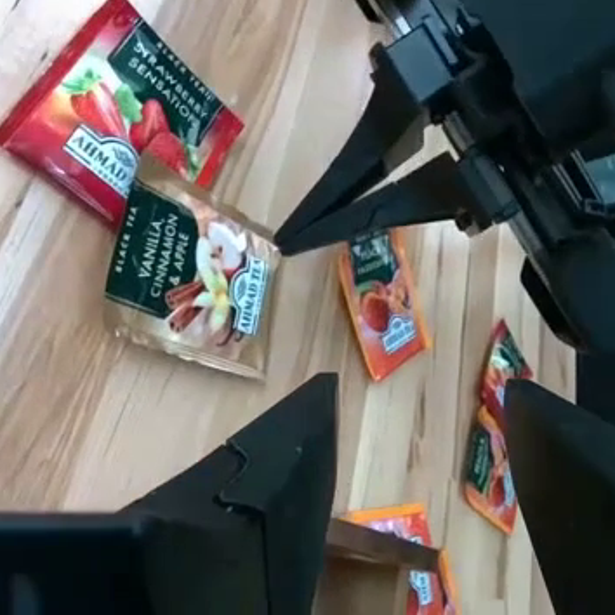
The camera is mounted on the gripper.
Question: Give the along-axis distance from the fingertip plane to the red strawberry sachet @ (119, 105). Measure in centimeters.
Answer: 11.0 centimeters

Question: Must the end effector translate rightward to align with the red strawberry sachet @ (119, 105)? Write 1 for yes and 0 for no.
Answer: 0

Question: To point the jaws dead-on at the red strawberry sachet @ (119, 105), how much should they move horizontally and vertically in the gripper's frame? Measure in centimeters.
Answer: left by 10.2 centimeters and up by 5.5 centimeters

